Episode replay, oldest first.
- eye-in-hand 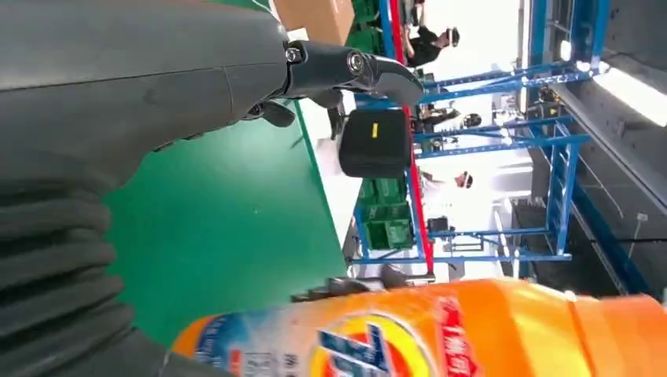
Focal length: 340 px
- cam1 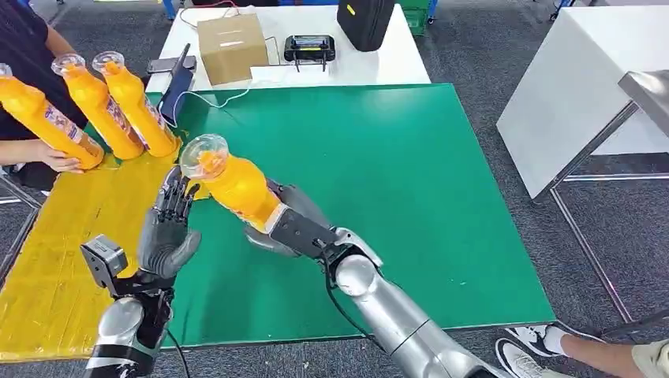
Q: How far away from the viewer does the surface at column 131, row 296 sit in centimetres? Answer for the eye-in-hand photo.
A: Relative to the camera, the surface at column 131, row 296 sits at a depth of 33.2 centimeters.
